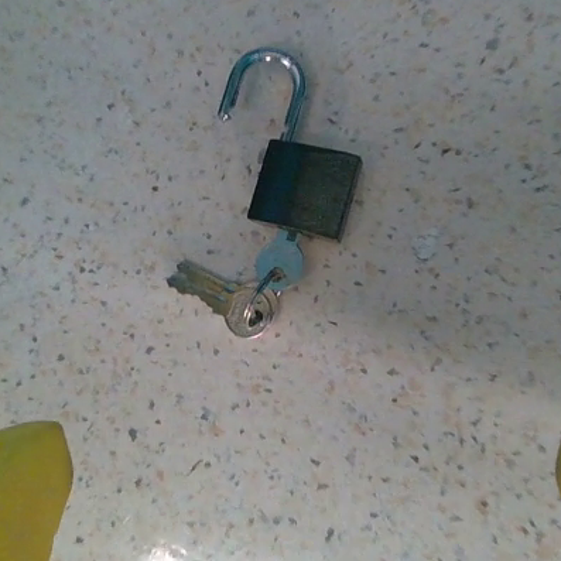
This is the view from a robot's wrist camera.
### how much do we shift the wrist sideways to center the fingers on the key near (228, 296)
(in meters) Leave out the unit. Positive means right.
-0.027

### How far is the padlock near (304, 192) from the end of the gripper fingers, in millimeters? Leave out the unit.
98

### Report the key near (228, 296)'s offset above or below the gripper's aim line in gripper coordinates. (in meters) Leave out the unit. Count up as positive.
-0.025

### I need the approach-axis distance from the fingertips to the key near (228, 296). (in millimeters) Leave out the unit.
91

